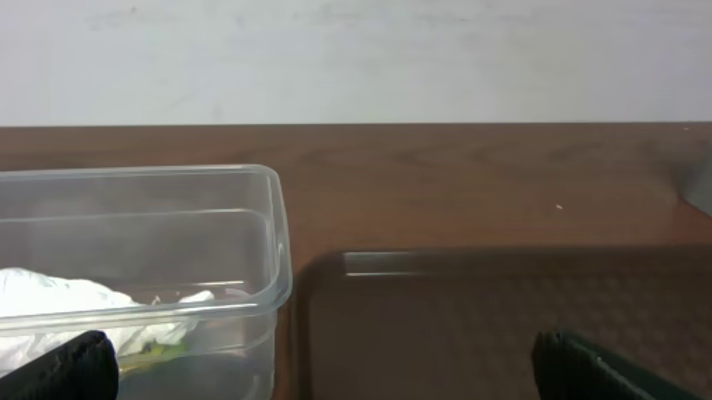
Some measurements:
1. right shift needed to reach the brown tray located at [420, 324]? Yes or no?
Yes
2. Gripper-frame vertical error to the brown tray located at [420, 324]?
Down by 6 inches
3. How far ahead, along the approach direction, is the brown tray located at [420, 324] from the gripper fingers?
7 inches
